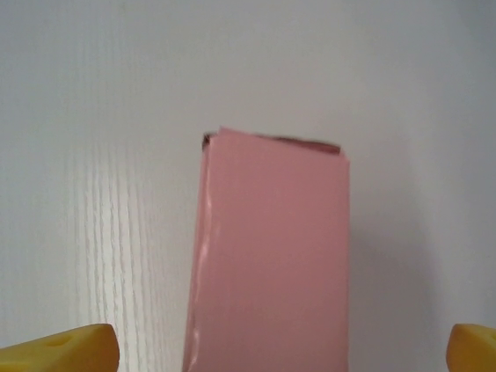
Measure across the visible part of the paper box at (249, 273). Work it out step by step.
True size ~ 3.9 cm
Endpoints: (192, 273), (347, 274)
Size in pixels = sqrt((347 - 192)**2 + (274 - 273)**2) = 155 px
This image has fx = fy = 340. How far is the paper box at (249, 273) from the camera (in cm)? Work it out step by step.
Depth = focal length * true size / size in pixels = 340 * 3.9 / 155 = 8.6 cm
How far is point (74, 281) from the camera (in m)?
0.18
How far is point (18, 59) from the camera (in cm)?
21.4
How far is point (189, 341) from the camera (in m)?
0.08
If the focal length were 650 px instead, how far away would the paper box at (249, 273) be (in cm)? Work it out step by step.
Depth = focal length * true size / size in pixels = 650 * 3.9 / 155 = 16.4 cm
